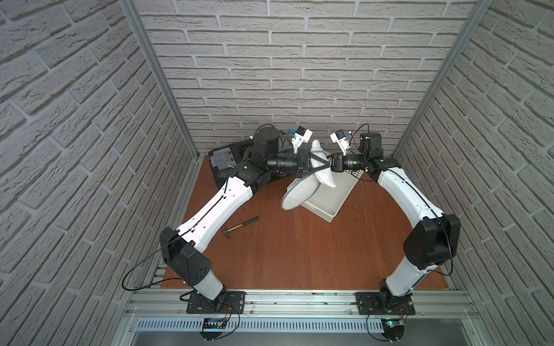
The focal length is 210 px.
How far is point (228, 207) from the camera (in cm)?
47.9
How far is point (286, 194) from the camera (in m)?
0.638
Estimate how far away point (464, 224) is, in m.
0.782
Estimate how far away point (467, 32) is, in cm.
75.6
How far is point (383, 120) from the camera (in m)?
1.084
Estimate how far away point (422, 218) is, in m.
0.478
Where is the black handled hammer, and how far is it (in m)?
(225, 229), 0.927 m
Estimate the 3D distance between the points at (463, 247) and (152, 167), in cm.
126.0
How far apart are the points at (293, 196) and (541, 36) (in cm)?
78.1
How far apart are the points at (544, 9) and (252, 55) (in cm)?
85.9
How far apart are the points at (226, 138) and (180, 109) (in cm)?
26.5
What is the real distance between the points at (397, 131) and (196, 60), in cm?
104.6
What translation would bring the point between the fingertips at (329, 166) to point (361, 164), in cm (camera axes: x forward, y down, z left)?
5.9, -0.8, -11.5
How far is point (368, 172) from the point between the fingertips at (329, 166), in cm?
12.9
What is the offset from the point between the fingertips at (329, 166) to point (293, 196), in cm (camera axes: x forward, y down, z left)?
4.2, 9.1, 10.5
